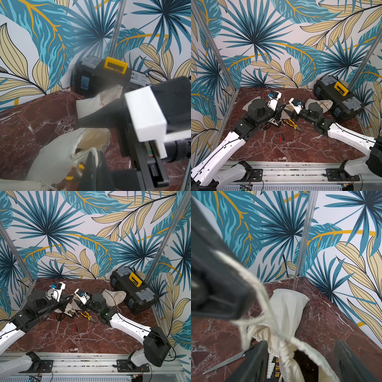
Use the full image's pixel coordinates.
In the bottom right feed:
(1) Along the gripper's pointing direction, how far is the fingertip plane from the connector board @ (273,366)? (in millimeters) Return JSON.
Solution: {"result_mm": 119}
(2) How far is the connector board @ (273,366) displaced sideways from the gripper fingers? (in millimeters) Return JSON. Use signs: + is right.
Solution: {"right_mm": -83}
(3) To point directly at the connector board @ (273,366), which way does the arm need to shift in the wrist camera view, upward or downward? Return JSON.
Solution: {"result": "down"}
